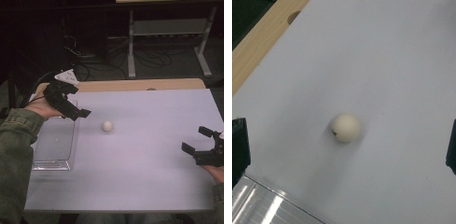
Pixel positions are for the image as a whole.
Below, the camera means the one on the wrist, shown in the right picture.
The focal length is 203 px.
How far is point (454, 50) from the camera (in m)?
0.34
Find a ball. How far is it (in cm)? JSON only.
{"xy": [347, 128], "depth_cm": 27.3}
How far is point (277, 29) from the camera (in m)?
0.45
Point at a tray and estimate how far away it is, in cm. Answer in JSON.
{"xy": [267, 205], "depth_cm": 27.8}
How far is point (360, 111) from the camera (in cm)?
32.0
